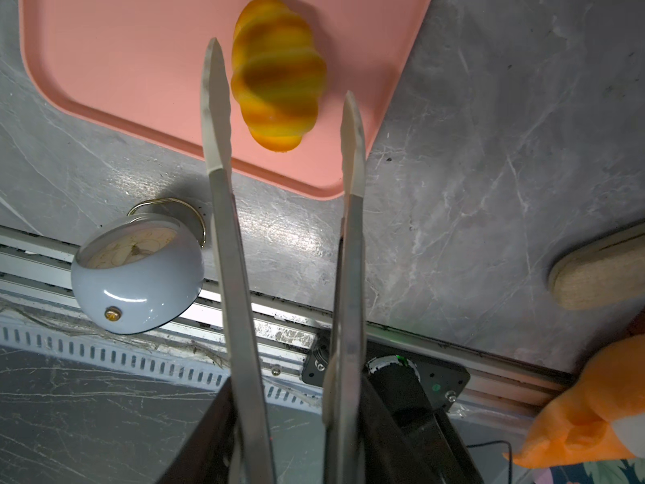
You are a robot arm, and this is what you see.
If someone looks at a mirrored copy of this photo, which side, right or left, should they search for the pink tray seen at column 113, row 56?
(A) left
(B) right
(B) right

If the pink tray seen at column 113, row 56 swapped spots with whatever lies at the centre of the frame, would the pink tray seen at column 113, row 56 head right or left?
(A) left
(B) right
(B) right

